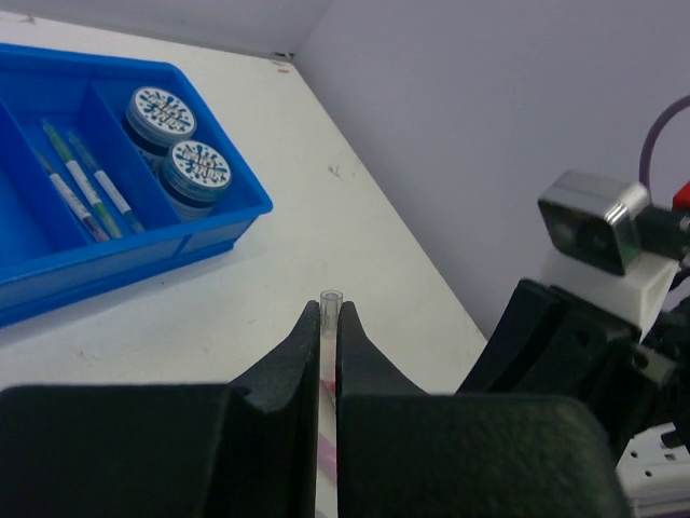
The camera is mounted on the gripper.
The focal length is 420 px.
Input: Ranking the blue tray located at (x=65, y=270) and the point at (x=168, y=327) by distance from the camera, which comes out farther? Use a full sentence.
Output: Between the blue tray located at (x=65, y=270) and the point at (x=168, y=327), the object deeper in the scene is the point at (x=168, y=327).
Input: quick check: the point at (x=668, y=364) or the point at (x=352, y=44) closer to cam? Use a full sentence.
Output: Checking the point at (x=668, y=364) against the point at (x=352, y=44), the one with less depth is the point at (x=668, y=364).
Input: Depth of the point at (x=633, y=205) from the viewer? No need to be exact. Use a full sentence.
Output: The depth at the point at (x=633, y=205) is 17 centimeters.
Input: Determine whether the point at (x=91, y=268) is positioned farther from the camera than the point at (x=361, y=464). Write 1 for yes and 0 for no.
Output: 1
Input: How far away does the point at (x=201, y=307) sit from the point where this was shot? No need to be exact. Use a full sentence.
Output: The camera's distance to the point at (x=201, y=307) comes out to 41 centimeters.
